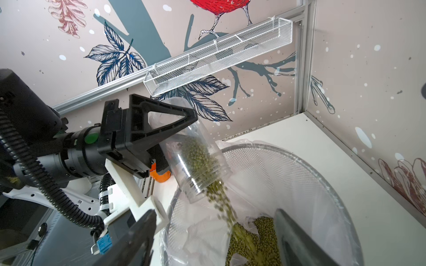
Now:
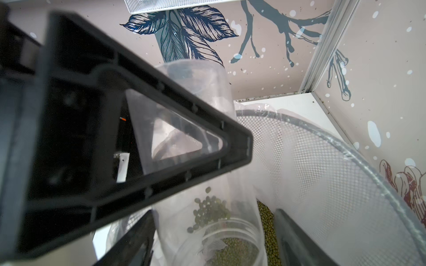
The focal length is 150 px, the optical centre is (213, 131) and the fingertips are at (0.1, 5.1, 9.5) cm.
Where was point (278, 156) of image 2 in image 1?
[266, 173]
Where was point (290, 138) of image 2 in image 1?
[266, 159]
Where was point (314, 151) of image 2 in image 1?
[282, 164]
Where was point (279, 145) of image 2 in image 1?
[262, 165]
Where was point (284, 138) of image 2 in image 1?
[263, 160]
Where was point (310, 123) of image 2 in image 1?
[272, 146]
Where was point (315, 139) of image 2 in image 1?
[279, 156]
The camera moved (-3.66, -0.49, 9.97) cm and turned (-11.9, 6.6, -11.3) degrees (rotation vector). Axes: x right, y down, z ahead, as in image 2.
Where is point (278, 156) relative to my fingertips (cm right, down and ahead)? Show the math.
Same point in image 1: (266, 173)
Lens distortion: small
Corrected for the turn = (266, 173) rotated by (11.9, -6.6, 11.3) degrees = (240, 147)
Disparity in x = 240 - 278 = -38 px
Pixels from centre = 240 - 213 = 27 px
Depth = (focal length * move right - pixels from centre * move ahead) / disparity = (150 * (-3.66) - 27 * 9.97) / (-38) = (-549 - 269.19) / (-38) = -818.19 / (-38) = 21.5 cm
Right of the camera: about 9.3 cm
Down from the camera: about 3.3 cm
From the fingertips = (right, down, depth) - fingertips = (9.3, 3.3, 21.5) - (0.1, 5.1, 9.5) = (9.2, -1.8, 12.0) cm
Between the fingers? no
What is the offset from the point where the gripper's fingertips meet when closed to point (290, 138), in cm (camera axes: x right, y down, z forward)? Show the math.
Same point in image 1: (266, 159)
Lens distortion: small
Corrected for the turn = (266, 159) rotated by (11.9, -6.6, 11.3) degrees = (243, 135)
Disparity in x = 243 - 290 = -47 px
Pixels from centre = 243 - 213 = 30 px
Depth = (focal length * move right - pixels from centre * move ahead) / disparity = (150 * (-3.66) - 30 * 9.97) / (-47) = (-549 - 299.1) / (-47) = -848.1 / (-47) = 18.0 cm
Right of the camera = (x - centre x) * depth / focal length = (290 - 213) * 18.0 / 150 = 9.2 cm
Down from the camera = (y - centre y) * depth / focal length = (138 - 131) * 18.0 / 150 = 0.8 cm
From the fingertips = (right, down, depth) - fingertips = (9.2, 0.8, 18.0) - (0.1, 5.1, 9.5) = (9.1, -4.3, 8.5) cm
Between the fingers? no
